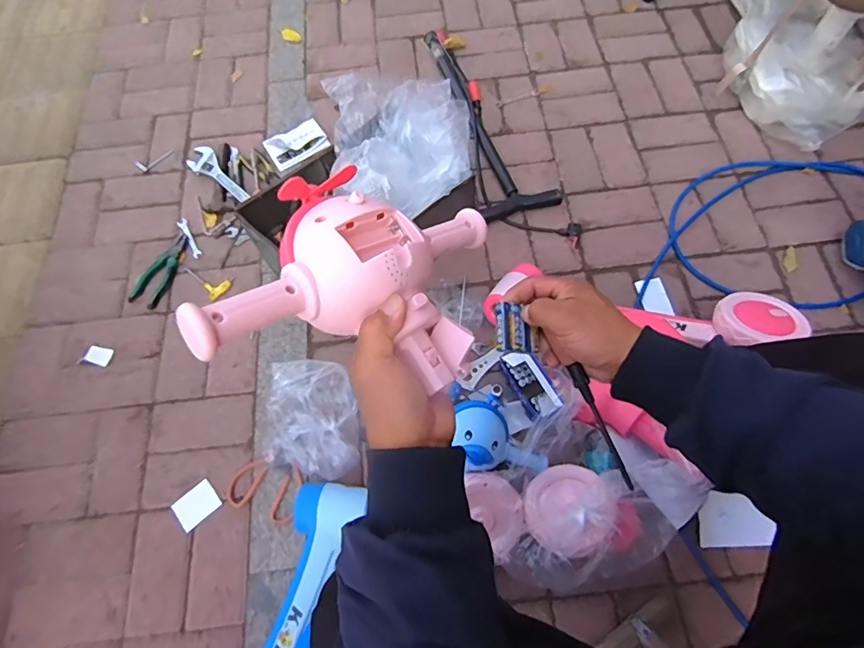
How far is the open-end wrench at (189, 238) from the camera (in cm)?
115.8
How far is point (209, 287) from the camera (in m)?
1.099
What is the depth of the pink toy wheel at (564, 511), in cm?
78.8
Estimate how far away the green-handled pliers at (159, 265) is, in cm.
111.5
